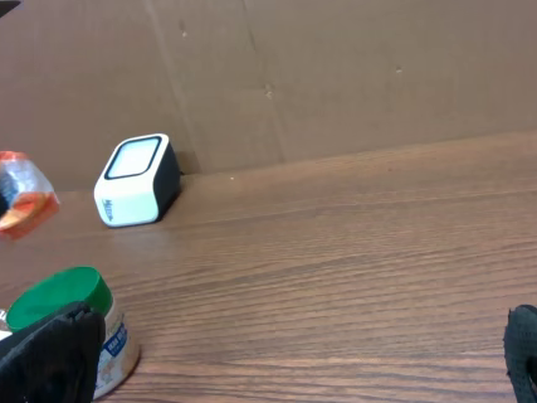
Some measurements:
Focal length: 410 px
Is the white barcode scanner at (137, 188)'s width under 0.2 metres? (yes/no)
yes
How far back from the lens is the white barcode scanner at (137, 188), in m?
0.539
